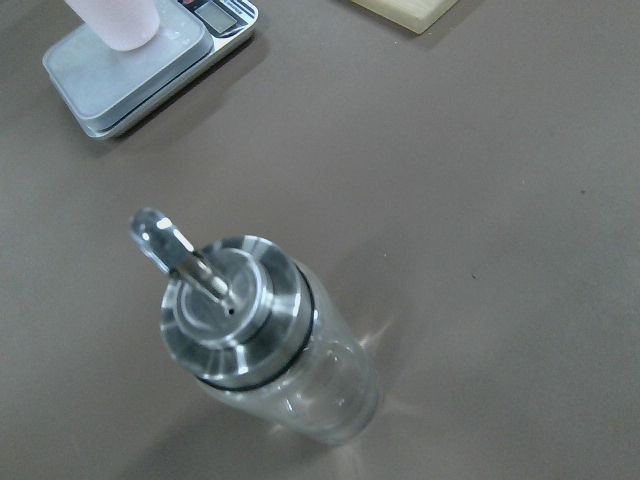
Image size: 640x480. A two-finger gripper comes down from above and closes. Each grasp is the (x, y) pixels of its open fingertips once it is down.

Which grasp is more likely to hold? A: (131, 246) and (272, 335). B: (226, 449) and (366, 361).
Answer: A

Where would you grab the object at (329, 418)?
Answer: [[134, 341], [294, 245]]

